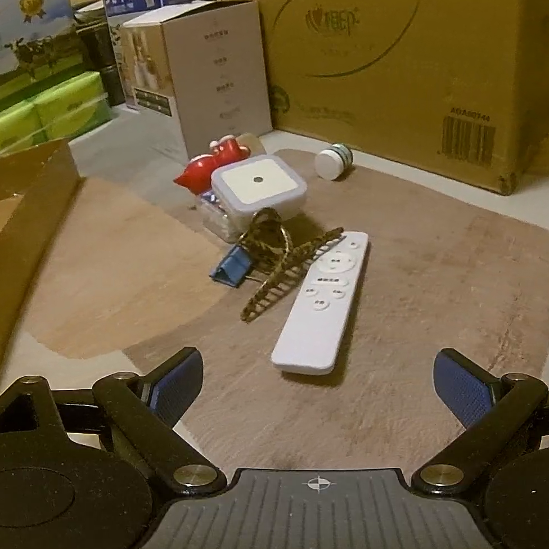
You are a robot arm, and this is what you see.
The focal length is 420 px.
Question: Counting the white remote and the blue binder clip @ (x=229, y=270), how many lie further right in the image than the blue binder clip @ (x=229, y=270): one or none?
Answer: one

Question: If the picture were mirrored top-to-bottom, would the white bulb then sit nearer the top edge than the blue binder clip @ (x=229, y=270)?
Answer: no

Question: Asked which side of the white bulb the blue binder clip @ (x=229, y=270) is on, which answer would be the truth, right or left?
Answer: left

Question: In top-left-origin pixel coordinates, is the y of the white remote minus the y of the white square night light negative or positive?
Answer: positive

